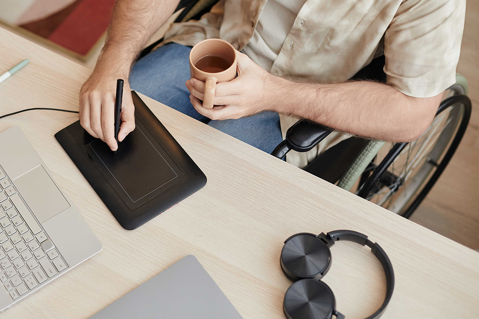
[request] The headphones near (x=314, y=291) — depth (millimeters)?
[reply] 823 millimeters
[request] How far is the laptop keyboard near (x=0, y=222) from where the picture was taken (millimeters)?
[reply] 901 millimeters
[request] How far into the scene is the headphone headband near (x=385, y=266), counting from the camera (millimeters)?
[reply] 855 millimeters
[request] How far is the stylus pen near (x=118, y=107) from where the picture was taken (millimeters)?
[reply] 945 millimeters
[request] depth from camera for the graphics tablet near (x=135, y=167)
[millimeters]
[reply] 953 millimeters
